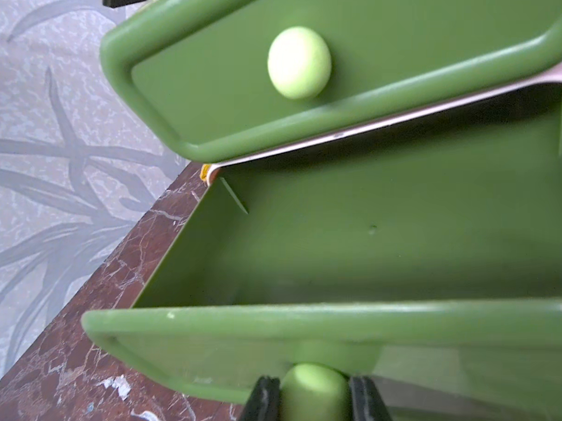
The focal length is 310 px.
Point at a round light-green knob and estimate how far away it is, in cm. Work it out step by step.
Location: (299, 59)
Opposite edges: (267, 66), (330, 58)
Apparent size = √((330 - 267)² + (66 - 58)²) = 64 px
Actual size ≈ 2.4 cm
Distance = focal length × actual size / apparent size = 310 × 2.4 / 64 = 11.6 cm
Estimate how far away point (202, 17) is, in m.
0.123
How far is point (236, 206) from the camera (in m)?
0.206
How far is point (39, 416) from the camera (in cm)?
33.3
